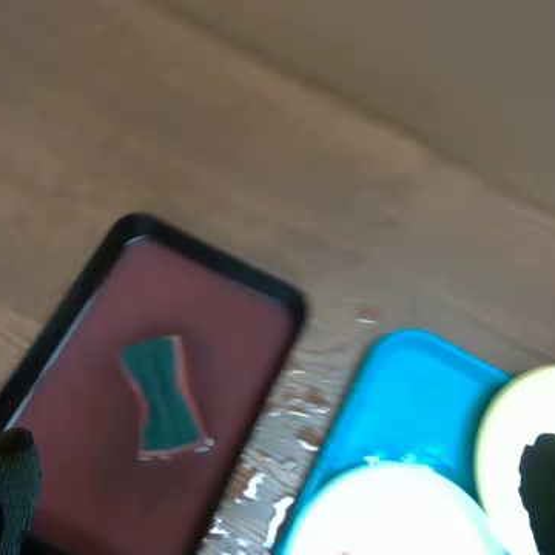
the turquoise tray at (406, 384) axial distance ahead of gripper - 29.8 cm
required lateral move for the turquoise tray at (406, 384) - right
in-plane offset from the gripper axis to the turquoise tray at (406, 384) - right: 11.3 cm and down: 21.5 cm
